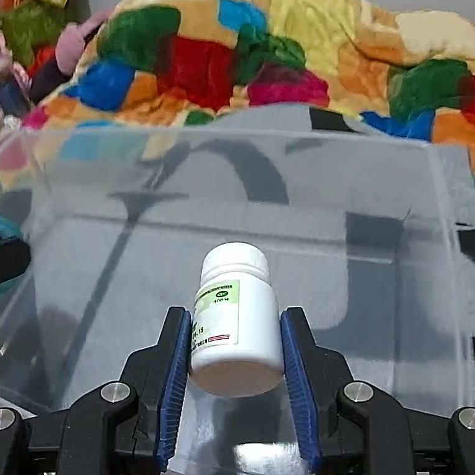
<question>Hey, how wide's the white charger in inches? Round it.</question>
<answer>I can't answer that: there isn't a white charger in the photo.</answer>
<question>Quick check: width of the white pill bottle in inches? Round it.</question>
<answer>The breadth of the white pill bottle is about 1 inch.</answer>
